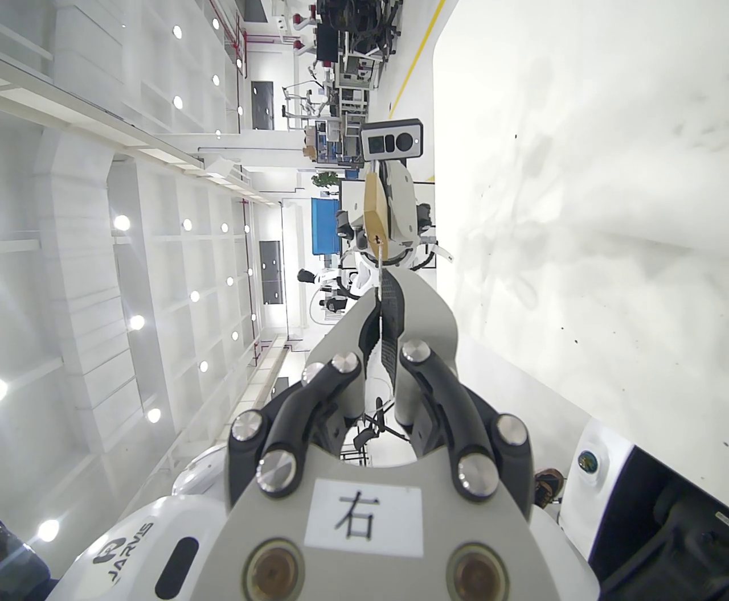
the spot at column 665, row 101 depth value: 17 cm.
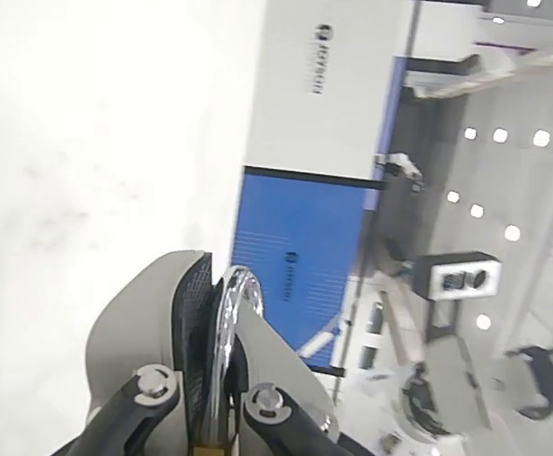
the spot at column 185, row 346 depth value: 11 cm.
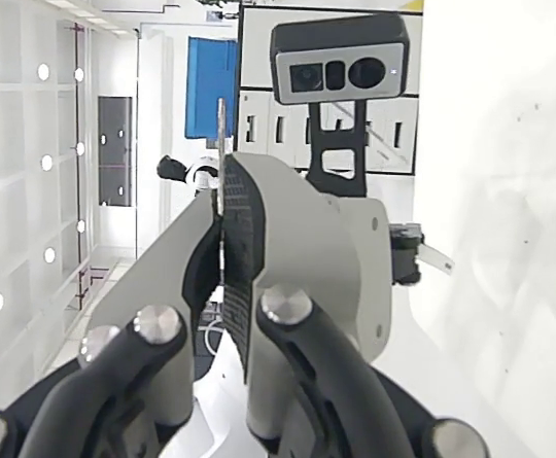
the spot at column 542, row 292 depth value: 38 cm.
